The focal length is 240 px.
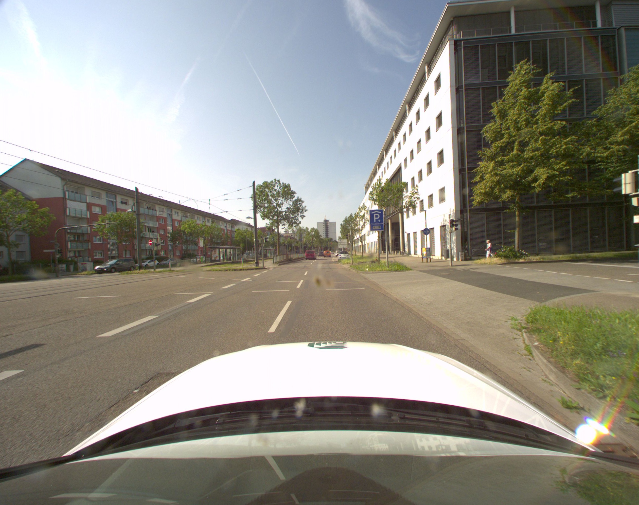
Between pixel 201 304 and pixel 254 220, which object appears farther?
pixel 254 220

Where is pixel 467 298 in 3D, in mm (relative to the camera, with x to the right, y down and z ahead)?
(4217, 1382, 7027)

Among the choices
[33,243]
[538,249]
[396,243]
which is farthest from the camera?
[396,243]

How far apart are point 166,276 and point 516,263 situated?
76.4 feet

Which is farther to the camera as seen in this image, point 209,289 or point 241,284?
point 241,284

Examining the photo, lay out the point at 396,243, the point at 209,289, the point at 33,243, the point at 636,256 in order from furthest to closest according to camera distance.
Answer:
1. the point at 396,243
2. the point at 33,243
3. the point at 636,256
4. the point at 209,289

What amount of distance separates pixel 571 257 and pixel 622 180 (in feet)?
18.5

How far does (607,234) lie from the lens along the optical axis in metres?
19.4

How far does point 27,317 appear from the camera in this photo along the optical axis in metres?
6.01

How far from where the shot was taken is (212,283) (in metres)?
12.4

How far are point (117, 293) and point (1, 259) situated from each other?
150ft

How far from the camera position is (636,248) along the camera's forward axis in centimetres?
1926

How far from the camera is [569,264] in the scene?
529 inches

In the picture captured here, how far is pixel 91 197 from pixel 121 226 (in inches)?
640

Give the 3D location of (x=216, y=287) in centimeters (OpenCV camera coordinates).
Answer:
(-494, 163, 1098)

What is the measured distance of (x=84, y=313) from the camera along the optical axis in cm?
634

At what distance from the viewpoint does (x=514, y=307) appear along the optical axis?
18.7 ft

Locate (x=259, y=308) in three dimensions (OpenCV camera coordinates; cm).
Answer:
(-179, 157, 662)

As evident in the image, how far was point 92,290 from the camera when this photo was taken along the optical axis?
34.5 ft

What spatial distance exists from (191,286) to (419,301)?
10050 millimetres

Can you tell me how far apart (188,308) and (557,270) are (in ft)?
51.7

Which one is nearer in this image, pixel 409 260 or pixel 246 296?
pixel 246 296

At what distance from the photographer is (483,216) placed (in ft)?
65.5
